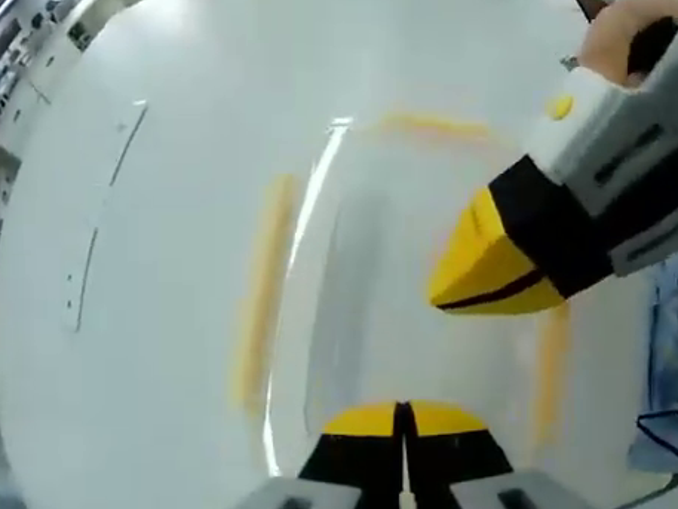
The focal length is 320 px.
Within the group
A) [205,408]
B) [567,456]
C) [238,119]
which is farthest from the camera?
[238,119]

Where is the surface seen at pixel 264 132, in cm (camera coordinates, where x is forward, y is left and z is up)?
(25.9, 6.9, 10.6)

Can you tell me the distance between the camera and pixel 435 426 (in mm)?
80

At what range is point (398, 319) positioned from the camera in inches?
7.76

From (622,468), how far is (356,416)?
0.243 m

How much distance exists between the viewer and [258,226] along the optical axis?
23.5 centimetres

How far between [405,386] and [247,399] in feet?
0.376

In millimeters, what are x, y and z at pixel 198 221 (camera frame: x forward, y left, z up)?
(250, 122, 27)

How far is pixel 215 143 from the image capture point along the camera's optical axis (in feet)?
0.883

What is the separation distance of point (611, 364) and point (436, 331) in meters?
0.141

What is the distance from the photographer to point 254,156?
0.254m

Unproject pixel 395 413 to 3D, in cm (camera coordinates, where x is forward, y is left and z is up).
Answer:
(10.0, -1.8, -5.6)

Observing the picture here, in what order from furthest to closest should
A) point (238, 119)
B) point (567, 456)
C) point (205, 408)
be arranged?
point (238, 119) → point (205, 408) → point (567, 456)

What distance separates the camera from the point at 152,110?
0.315 metres

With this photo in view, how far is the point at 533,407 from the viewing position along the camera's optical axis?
0.162 m

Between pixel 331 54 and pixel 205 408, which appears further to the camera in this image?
pixel 331 54

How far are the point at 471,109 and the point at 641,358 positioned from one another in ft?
0.829

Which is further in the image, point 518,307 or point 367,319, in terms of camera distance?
point 367,319

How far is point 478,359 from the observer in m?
0.179

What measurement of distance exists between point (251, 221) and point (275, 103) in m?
0.118

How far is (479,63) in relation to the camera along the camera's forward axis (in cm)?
23.8

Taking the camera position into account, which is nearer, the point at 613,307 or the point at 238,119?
the point at 613,307

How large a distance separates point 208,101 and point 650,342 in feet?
1.555
